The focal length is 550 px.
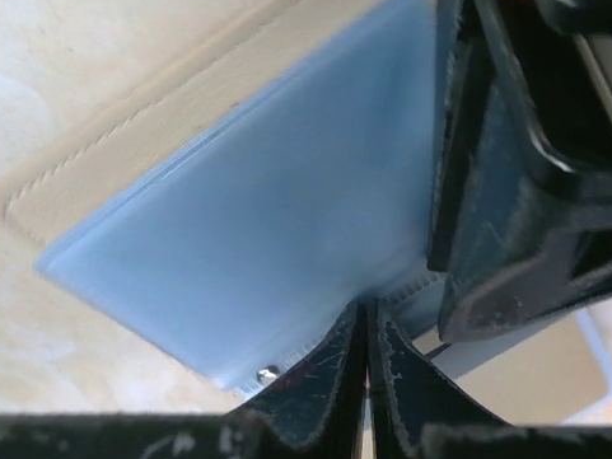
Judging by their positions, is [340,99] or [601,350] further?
[601,350]

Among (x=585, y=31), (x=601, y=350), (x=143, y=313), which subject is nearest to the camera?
(x=585, y=31)

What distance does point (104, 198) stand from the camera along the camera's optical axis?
0.131m

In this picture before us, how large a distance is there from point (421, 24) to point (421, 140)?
0.026 meters

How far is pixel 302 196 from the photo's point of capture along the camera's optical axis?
0.133 m

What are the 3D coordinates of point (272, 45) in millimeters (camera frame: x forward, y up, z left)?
(116, 38, 6)

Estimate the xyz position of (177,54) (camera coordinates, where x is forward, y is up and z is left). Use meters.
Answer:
(0.117, 0.036, 0.026)

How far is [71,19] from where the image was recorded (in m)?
0.112

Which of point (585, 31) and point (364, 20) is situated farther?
point (364, 20)

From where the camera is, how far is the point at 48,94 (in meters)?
0.119

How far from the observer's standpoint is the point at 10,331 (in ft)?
0.483

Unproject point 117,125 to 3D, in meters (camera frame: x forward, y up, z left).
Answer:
(0.123, 0.022, 0.039)

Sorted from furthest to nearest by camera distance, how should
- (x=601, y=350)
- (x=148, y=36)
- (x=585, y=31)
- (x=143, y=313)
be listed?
1. (x=601, y=350)
2. (x=143, y=313)
3. (x=148, y=36)
4. (x=585, y=31)

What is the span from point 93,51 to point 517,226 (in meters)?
0.091

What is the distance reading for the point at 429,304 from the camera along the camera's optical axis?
154 mm

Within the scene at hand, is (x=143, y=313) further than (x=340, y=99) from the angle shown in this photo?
Yes

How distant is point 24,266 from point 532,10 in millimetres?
124

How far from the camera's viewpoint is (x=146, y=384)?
0.523 ft

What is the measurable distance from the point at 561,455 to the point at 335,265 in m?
0.114

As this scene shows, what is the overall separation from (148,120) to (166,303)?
0.047 meters

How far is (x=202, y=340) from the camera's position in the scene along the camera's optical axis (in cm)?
15.1

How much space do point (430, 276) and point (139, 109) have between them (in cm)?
8.4

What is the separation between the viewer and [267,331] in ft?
0.498
